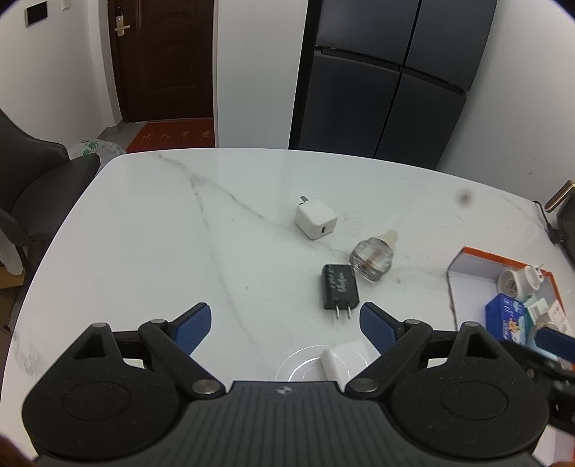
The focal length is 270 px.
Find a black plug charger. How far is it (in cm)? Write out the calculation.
Position in the image: (340, 291)
Edges: (339, 264), (341, 309)
Apparent size = sqrt((341 - 339)**2 + (309 - 264)**2) = 45 px
Real size ~ 4.8 cm
Depth = focal length * real size / apparent size = 270 * 4.8 / 45 = 28.8 cm
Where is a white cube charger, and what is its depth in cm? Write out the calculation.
Position in the image: (316, 219)
Edges: (301, 203), (328, 233)
Apparent size = sqrt((328 - 301)**2 + (233 - 203)**2) = 40 px
Real size ~ 5.0 cm
Depth = focal length * real size / apparent size = 270 * 5.0 / 40 = 33.8 cm
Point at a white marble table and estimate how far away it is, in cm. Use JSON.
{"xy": [162, 233], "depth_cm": 31.1}
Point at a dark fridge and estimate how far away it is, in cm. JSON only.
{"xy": [388, 79], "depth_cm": 95.9}
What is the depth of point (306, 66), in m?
0.941
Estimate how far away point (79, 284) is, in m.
0.250
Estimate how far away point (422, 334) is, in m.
0.087
